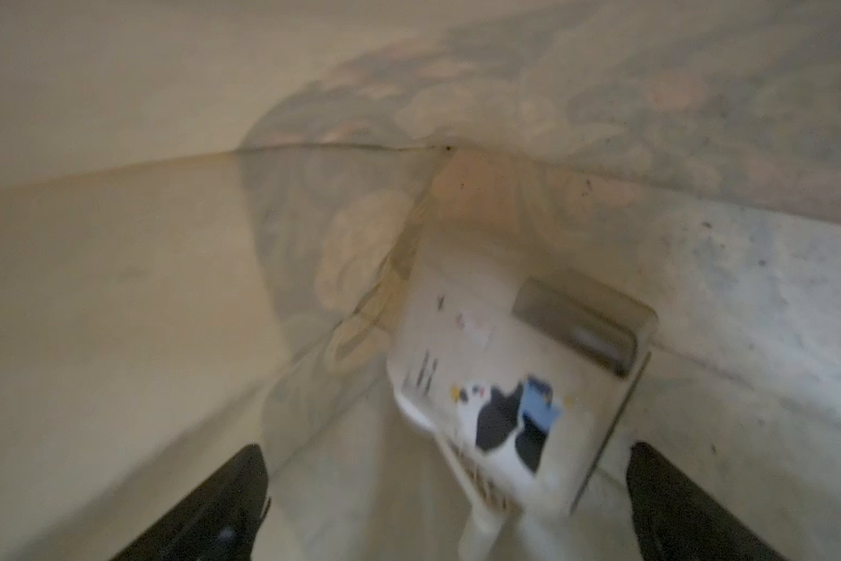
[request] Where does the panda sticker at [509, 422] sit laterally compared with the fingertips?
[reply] right by 2 cm
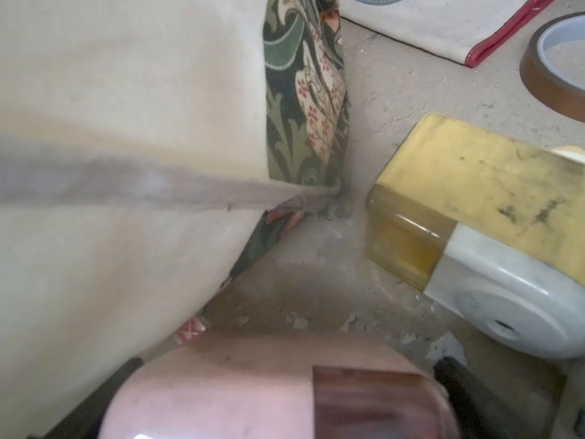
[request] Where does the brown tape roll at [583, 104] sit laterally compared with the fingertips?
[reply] right by 17 cm
